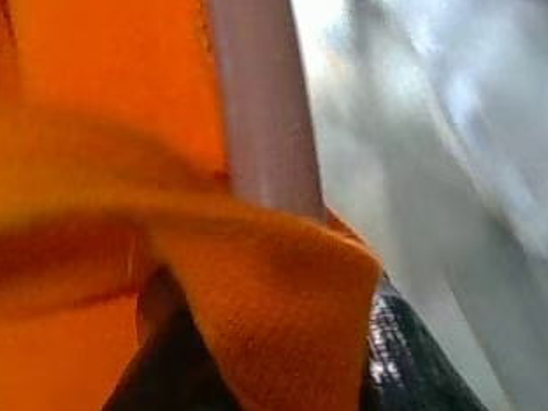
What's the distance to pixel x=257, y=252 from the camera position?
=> 61 mm or so.
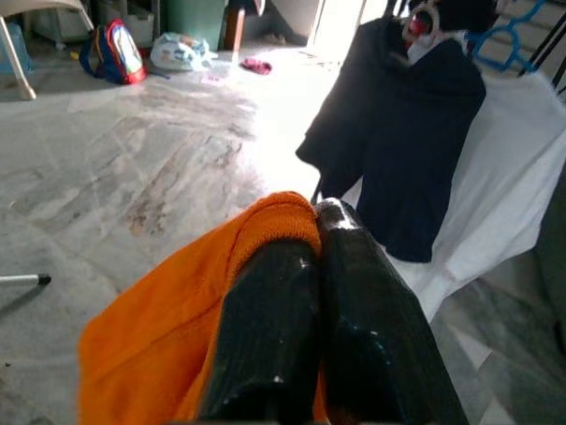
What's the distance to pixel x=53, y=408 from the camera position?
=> 771 mm or so.
